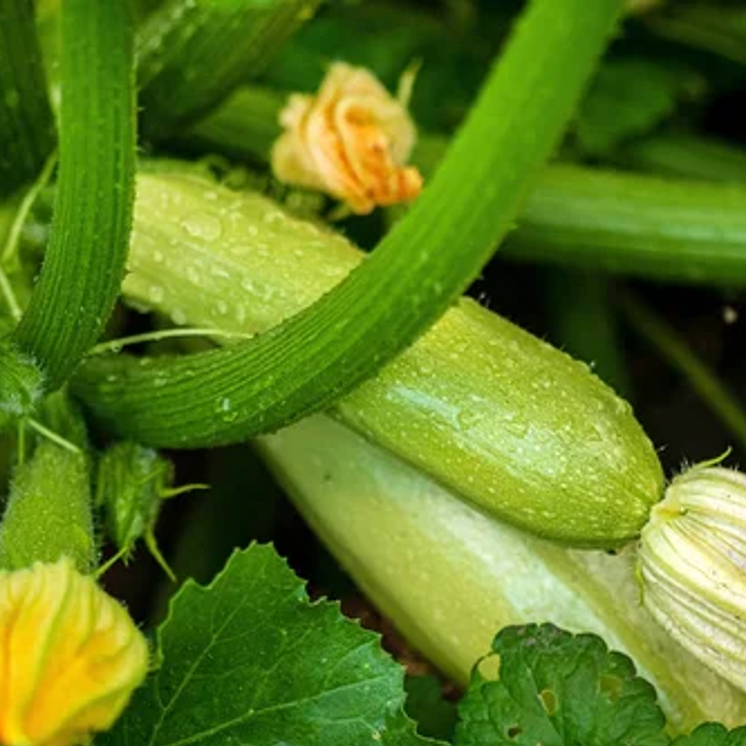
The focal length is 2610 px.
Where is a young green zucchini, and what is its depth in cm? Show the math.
Position in the image: (424, 393)
Opposite edges: (137, 204), (648, 509)
Apparent span = sqrt((648 - 137)^2 + (509 - 204)^2) = 595 px
Actual span ≈ 16.0 cm
Depth = focal length * actual span / apparent span = 2610 * 16.0 / 595 = 70.2 cm
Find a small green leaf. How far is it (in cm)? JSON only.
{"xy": [556, 731], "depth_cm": 66.9}
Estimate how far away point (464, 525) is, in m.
0.734
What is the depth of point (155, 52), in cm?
76.9
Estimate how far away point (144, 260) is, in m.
0.752
